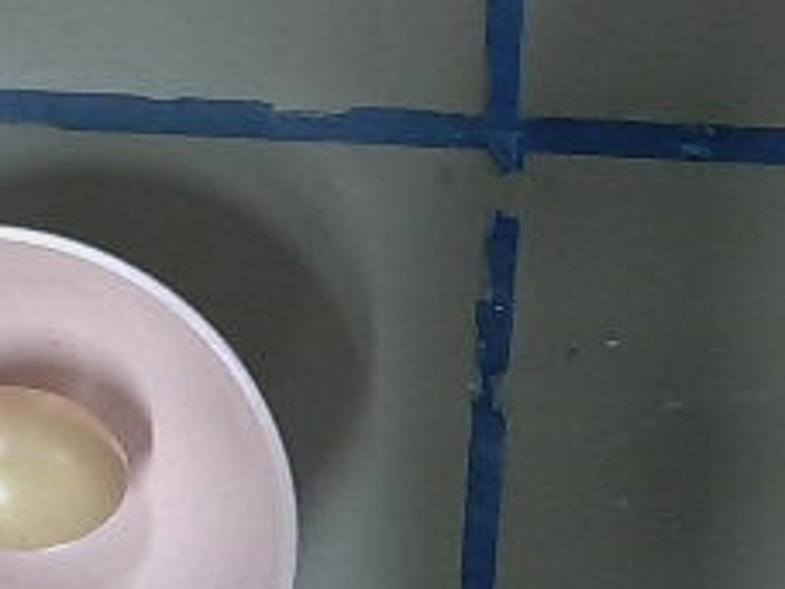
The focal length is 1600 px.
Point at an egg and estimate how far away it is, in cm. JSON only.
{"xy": [15, 470], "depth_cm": 40.5}
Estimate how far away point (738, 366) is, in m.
0.444
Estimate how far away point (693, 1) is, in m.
0.428
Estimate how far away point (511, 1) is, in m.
0.428
